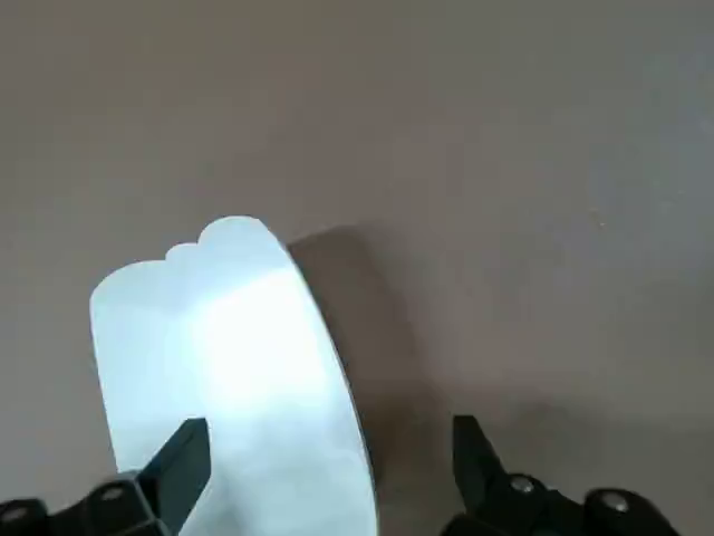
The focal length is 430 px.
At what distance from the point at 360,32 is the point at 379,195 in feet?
0.264

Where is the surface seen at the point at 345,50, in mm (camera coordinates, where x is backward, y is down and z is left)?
(-206, -105, 6)

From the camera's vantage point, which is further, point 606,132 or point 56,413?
point 56,413

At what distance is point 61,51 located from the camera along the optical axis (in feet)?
0.901

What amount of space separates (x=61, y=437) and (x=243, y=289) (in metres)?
0.174

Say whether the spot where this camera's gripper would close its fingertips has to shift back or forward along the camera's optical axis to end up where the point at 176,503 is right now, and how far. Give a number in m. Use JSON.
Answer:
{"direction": "back", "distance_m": 0.041}

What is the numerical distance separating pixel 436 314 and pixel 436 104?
0.301 feet

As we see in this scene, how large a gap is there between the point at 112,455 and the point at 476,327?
0.210 metres

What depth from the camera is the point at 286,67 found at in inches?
8.54

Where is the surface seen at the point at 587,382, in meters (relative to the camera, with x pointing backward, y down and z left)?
(-0.161, 0.042, -0.086)

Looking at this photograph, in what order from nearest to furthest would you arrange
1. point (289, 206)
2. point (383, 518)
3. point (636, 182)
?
point (636, 182) < point (383, 518) < point (289, 206)

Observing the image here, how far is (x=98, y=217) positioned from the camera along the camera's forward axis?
25.3 cm

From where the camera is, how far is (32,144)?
27.8cm

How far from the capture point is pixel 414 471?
0.180 metres

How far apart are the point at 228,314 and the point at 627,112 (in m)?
0.175

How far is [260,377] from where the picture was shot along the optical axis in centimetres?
17.1

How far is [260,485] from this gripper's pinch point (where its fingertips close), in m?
0.044

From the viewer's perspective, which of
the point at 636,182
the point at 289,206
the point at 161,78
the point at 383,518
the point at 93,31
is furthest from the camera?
the point at 93,31

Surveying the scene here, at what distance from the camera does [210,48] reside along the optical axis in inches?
9.22

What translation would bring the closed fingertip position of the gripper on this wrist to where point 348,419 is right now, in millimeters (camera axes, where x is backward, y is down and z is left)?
(-2, 0, -5)

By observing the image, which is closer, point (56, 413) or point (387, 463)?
point (387, 463)

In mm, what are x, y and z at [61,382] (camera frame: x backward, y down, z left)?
(-254, 67, 176)

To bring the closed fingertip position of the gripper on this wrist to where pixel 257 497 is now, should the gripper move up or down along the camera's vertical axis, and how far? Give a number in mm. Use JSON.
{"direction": "down", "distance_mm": 34}

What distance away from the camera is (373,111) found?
19.9 centimetres

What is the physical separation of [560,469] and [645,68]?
155 millimetres

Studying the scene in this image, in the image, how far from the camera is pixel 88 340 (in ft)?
0.818

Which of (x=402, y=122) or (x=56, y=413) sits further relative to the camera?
(x=56, y=413)
